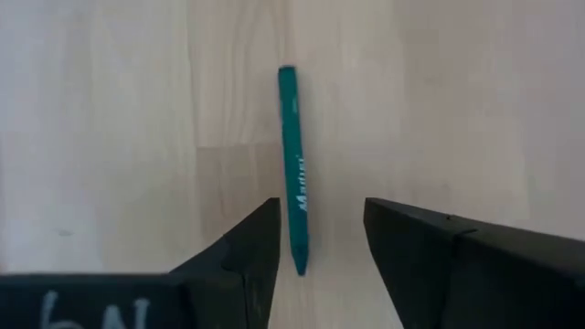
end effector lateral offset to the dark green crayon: Left by 1cm.
